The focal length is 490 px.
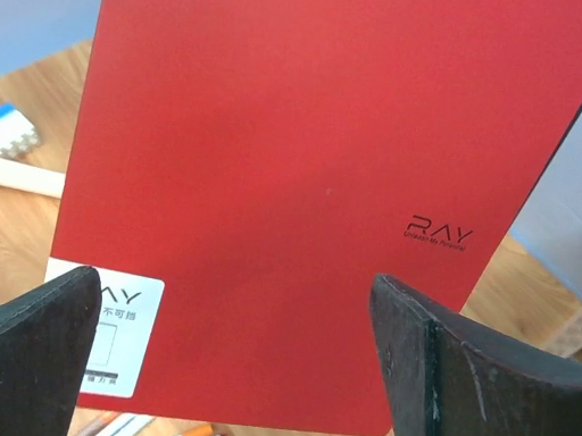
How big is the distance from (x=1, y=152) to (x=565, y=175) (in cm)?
66.9

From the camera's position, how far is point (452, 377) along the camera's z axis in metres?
0.09

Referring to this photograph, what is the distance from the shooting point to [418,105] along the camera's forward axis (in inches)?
9.17

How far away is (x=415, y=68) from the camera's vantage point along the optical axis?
226mm

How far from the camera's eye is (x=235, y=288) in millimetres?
253

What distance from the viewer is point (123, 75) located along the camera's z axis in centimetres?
20.2

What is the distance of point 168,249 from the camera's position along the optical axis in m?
0.24

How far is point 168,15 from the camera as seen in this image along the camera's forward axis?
197 mm

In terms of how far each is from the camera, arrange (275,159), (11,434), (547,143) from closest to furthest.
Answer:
(11,434)
(275,159)
(547,143)

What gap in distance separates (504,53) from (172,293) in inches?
7.71

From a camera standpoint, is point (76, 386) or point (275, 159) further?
point (275, 159)

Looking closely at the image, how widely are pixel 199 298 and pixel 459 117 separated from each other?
156mm

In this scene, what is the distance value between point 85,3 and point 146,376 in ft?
2.20

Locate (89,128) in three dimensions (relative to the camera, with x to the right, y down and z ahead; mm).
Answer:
(-89, -39, 208)

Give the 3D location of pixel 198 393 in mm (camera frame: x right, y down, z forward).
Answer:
(-54, 101, 277)

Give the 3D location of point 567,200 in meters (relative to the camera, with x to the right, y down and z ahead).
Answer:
(0.311, -0.020, 0.574)

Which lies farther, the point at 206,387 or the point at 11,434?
the point at 206,387

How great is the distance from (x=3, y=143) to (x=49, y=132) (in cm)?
6.7

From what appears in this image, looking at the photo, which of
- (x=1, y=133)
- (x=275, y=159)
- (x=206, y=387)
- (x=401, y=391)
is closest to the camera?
(x=401, y=391)

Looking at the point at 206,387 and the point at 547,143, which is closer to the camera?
the point at 547,143

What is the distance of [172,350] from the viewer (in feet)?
0.85

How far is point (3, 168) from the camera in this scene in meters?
0.57
